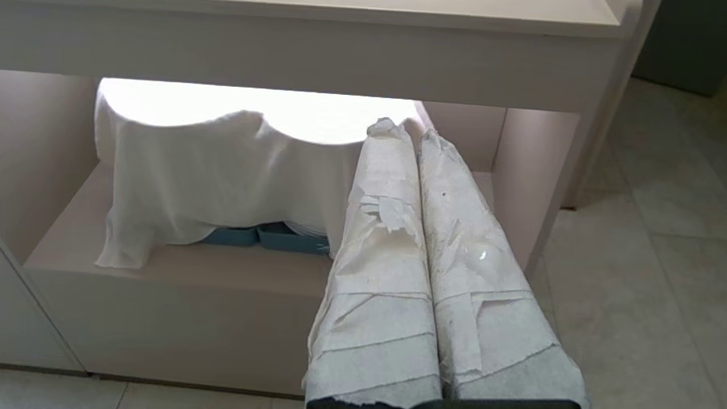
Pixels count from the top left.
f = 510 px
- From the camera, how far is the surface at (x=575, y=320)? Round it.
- approx. 129 centimeters
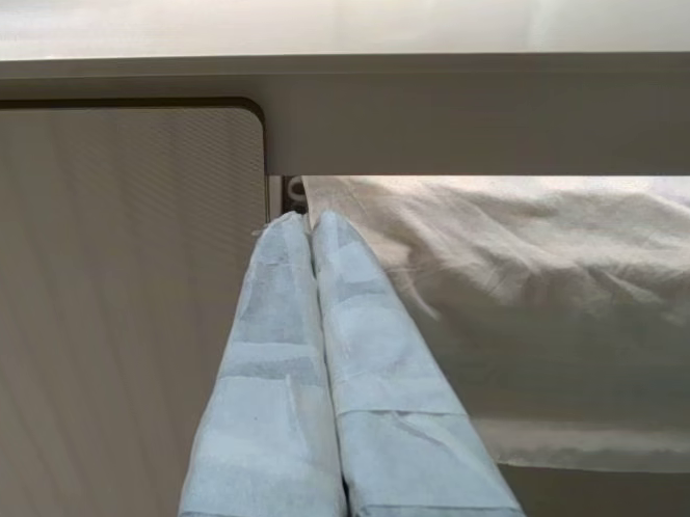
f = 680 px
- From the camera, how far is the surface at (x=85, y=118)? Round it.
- approx. 48 centimeters
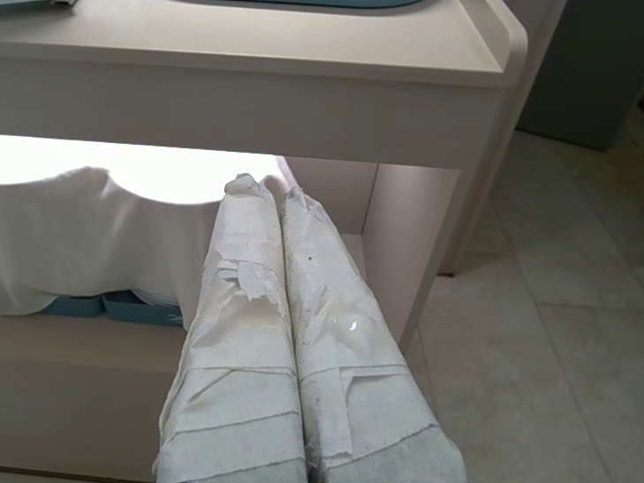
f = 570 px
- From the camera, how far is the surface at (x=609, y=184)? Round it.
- approx. 201 centimeters
